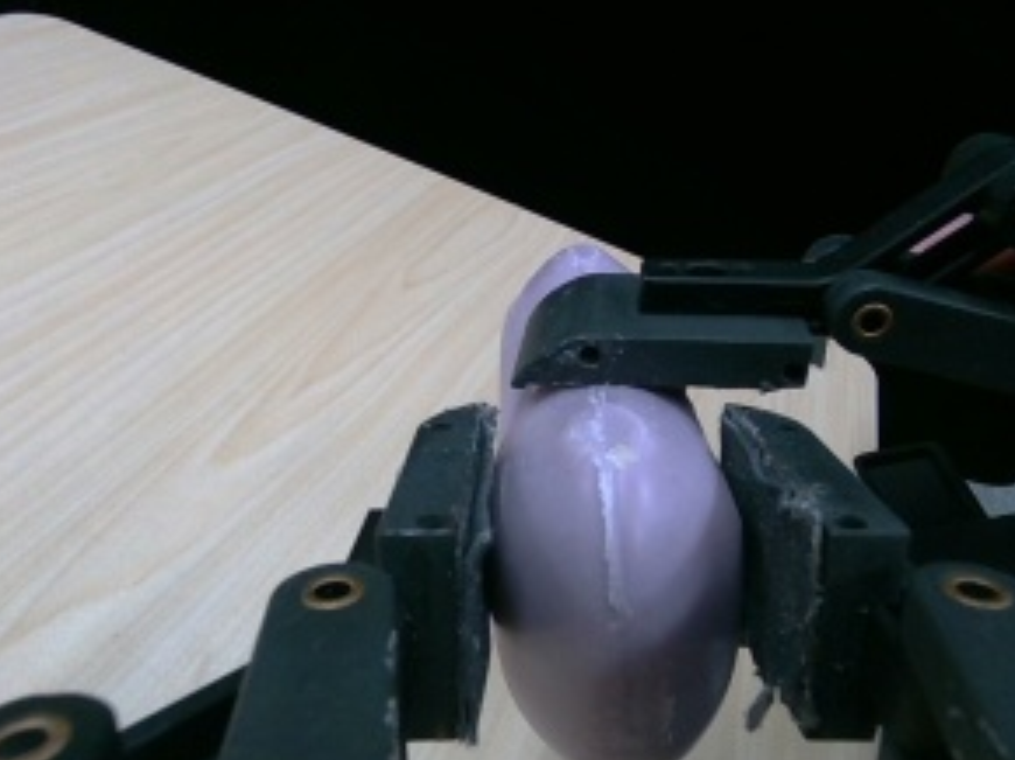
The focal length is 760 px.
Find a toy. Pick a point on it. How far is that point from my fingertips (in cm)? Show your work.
Where the fingertips would meet: pixel (610, 464), depth ≈ 11.4 cm
Toy: pixel (610, 607), depth ≈ 7.7 cm
Ahead = object depth − fingertip depth = 7.7 − 11.4 = -3.7 cm
Right of the fingertips ≈ -0.3 cm
Down from the fingertips ≈ 1.2 cm
Total distance = √(ahead² + right² + down²) = √((-3.7)² + (-0.3)² + 1.2²) = 3.9 cm
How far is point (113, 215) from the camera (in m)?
0.376
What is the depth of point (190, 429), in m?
0.287
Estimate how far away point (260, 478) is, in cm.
27.8
